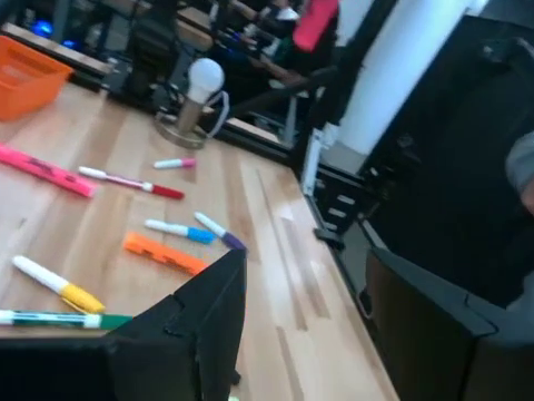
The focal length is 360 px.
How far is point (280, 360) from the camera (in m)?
0.367
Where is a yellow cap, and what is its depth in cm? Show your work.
Pixel: (78, 299)
Endpoints: (64, 289), (99, 312)
Apparent span = √((99 − 64)² + (312 − 289)²) = 42 px
Physical span ≈ 3.6 cm
Depth = focal length × physical span / apparent span = 360 × 3.6 / 42 = 30.9 cm
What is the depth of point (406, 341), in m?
0.082
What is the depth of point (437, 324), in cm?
7.0
